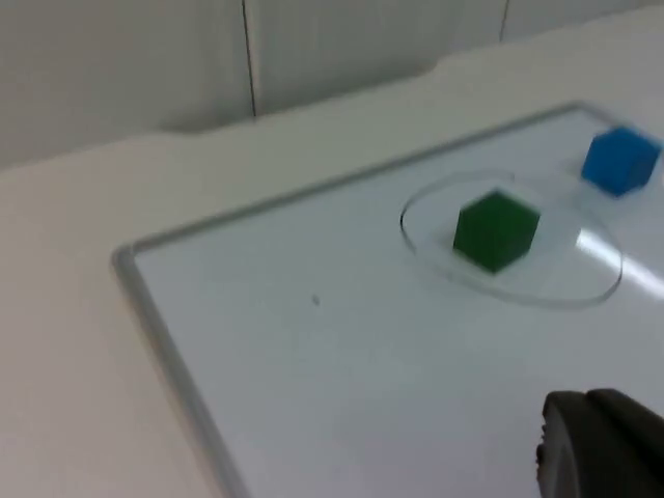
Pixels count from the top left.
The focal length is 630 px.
Question: To pick up the green cube at x=497, y=231, how wide is it across? Give it in cm. Round it.
Answer: 7 centimetres

Question: Camera distance of the blue cube at x=619, y=160? Give it in cm. Round it.
Answer: 64 centimetres

